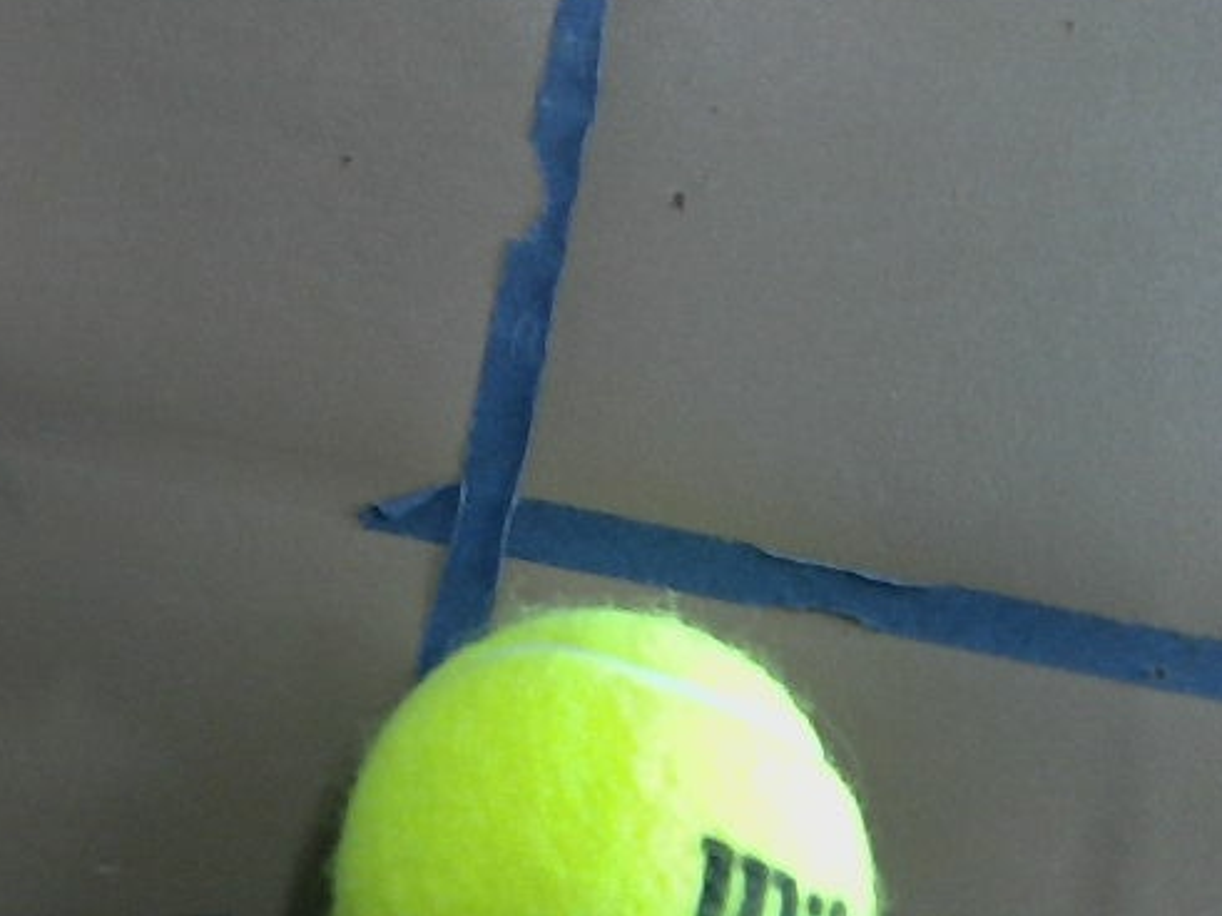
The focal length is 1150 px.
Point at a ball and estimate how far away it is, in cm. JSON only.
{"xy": [596, 762], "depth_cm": 12.6}
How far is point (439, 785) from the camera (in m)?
0.132
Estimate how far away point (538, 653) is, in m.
0.139
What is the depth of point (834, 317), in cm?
19.1
